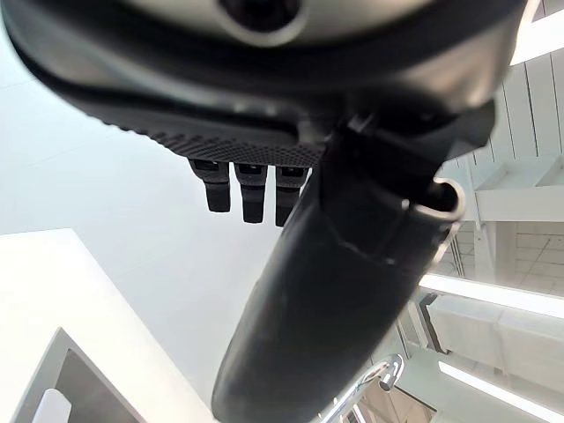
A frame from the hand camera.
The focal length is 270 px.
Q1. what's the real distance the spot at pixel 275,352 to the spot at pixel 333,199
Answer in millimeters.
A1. Around 48 mm

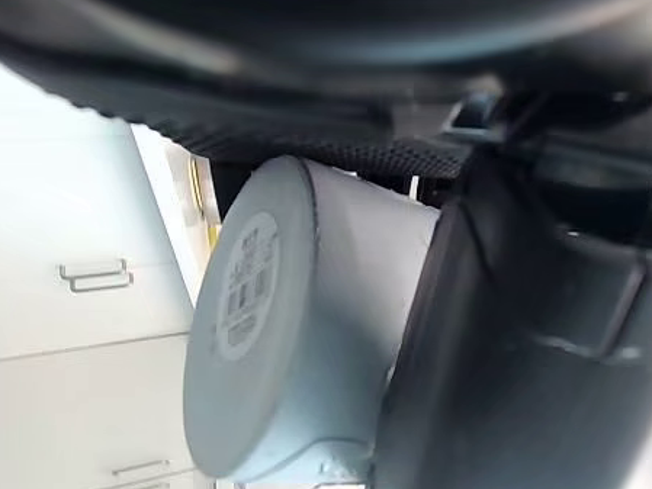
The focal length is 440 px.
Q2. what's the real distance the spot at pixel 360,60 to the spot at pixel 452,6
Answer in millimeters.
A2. Around 10 mm

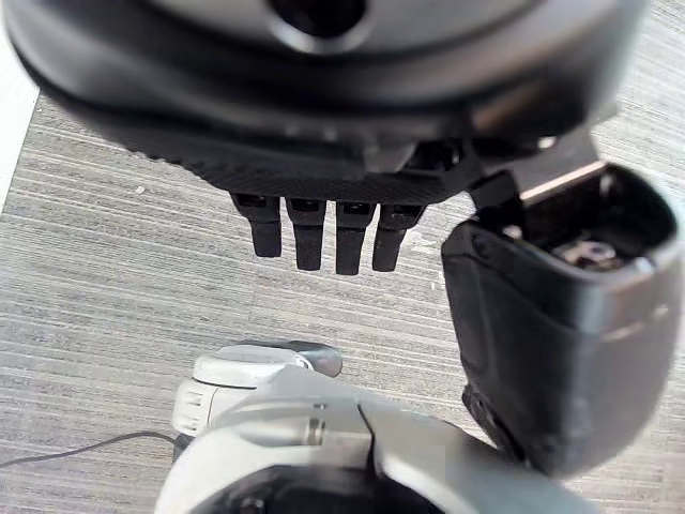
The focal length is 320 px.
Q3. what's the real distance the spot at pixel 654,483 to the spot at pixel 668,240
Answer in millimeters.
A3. Around 988 mm

